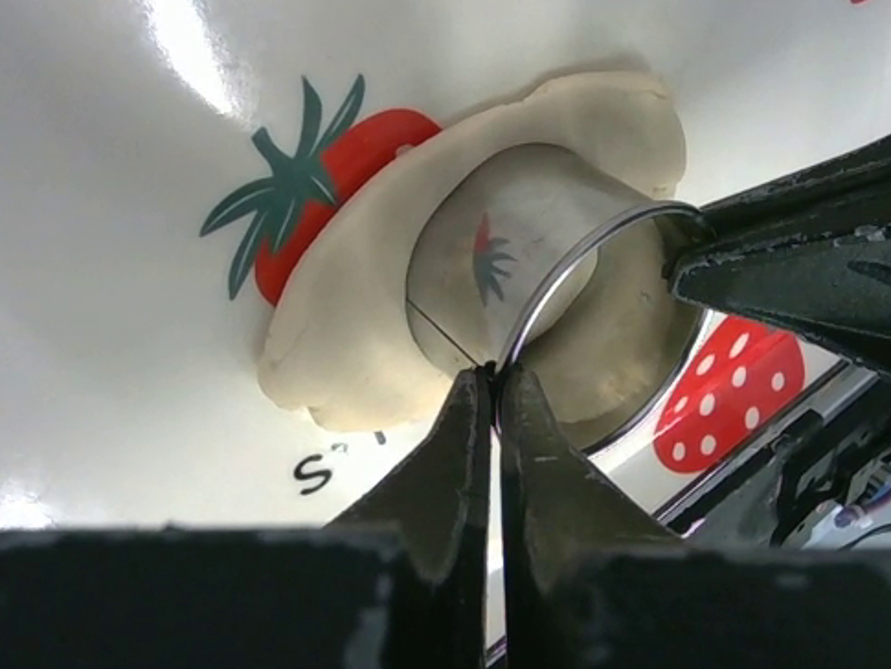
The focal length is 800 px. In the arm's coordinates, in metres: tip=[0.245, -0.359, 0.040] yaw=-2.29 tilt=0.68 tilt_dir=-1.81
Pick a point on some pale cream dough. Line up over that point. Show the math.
Pale cream dough: pixel (348, 370)
Going straight down, the gripper lands at: (450, 341)
Offset right in the picture: about -0.019 m
Offset up in the picture: about -0.003 m
Picture right, in the arm's axes = (cos(yaw), sin(yaw)) = (cos(-2.29), sin(-2.29)) = (-0.659, -0.752)
Picture up, in the arm's axes = (-sin(yaw), cos(yaw)) = (0.752, -0.659)
Move = offset right * picture right + offset up * picture up = -0.019 * (-0.659, -0.752) + (-0.003) * (0.752, -0.659) = (0.010, 0.016) m
Target = tip + move = (0.245, -0.359) + (0.010, 0.016) = (0.255, -0.343) m
Length of the move = sqrt(0.010^2 + 0.016^2) = 0.019 m
Lined up already (within 0.02 m)? 0.019 < 0.02, so yes
